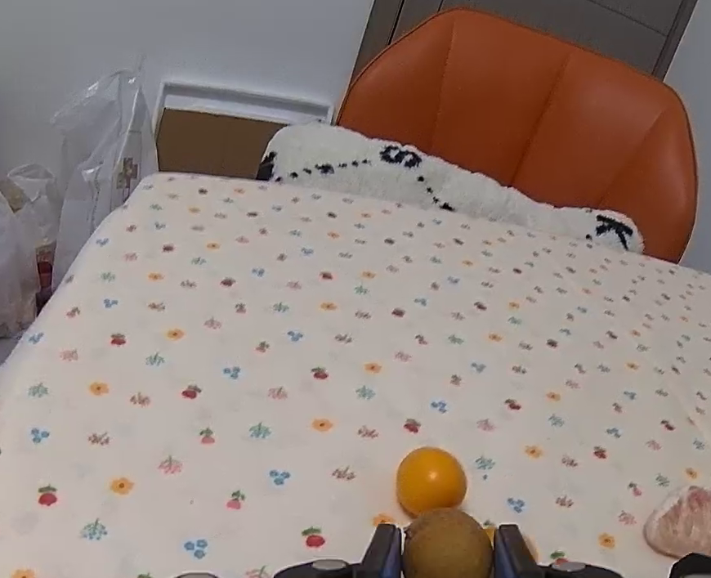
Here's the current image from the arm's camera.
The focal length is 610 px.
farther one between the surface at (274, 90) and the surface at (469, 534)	The surface at (274, 90).
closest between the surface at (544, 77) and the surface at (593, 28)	The surface at (544, 77).
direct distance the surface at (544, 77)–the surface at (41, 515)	81 centimetres.
